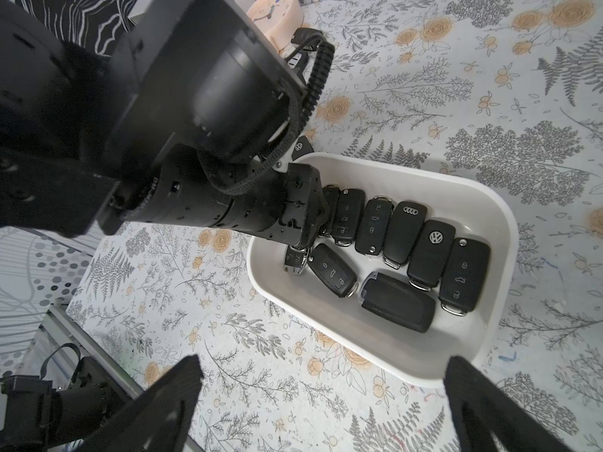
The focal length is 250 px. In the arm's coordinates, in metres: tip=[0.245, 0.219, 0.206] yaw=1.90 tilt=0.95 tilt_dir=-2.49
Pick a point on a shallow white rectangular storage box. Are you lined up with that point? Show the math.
Shallow white rectangular storage box: pixel (412, 353)
Spot straight below the gripper: (390, 357)
Gap right in the image ≈ 0.012 m
Gap up in the image ≈ 0.001 m
Image right, in the arm's axes = (cos(yaw), sin(yaw)) = (cos(1.90), sin(1.90)) = (-0.323, 0.946)
Image up, in the arm's axes = (-sin(yaw), cos(yaw)) = (-0.946, -0.323)
Move = gap right * image right + gap up * image up = 0.012 * (-0.323, 0.946) + 0.001 * (-0.946, -0.323) = (-0.005, 0.011) m
Target = tip + move = (0.245, 0.219) + (-0.005, 0.011) = (0.240, 0.230) m
Length of the move = sqrt((-0.005)^2 + 0.011^2) = 0.012 m
Lined up (within 0.02 m)? 0.012 < 0.02, so yes
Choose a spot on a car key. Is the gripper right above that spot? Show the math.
Car key: pixel (465, 270)
Spot straight below the gripper: (390, 357)
Gap right in the image ≈ 0.070 m
Gap up in the image ≈ 0.069 m
Image right, in the arm's axes = (cos(yaw), sin(yaw)) = (cos(1.90), sin(1.90)) = (-0.323, 0.946)
Image up, in the arm's axes = (-sin(yaw), cos(yaw)) = (-0.946, -0.323)
Move = gap right * image right + gap up * image up = 0.070 * (-0.323, 0.946) + 0.069 * (-0.946, -0.323) = (-0.088, 0.044) m
Target = tip + move = (0.245, 0.219) + (-0.088, 0.044) = (0.157, 0.263) m
Length of the move = sqrt((-0.088)^2 + 0.044^2) = 0.098 m
Lined up (within 0.02 m)? 0.098 >= 0.02, so no
